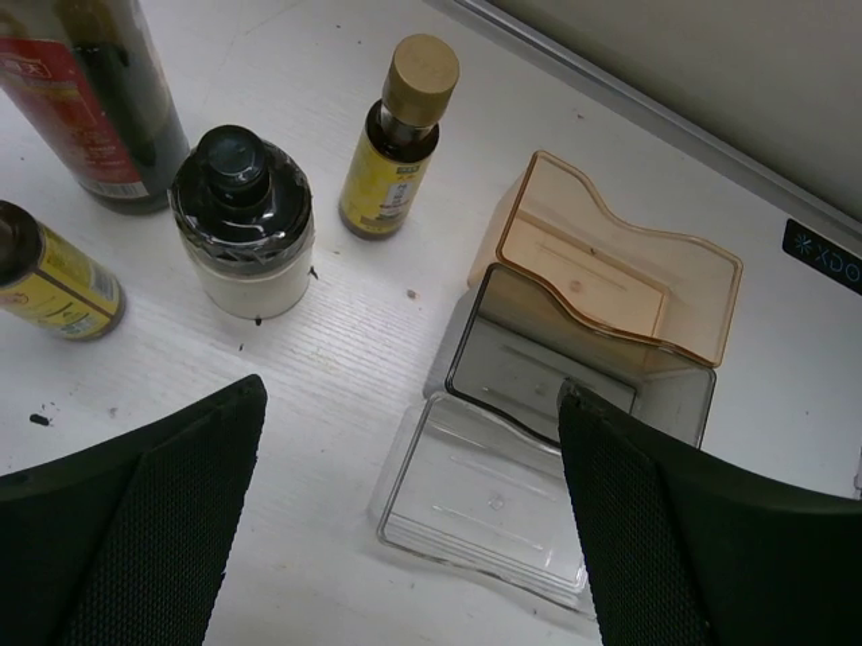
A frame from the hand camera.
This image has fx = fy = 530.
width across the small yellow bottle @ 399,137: 0.035 meters
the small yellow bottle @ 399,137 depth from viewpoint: 0.243 meters
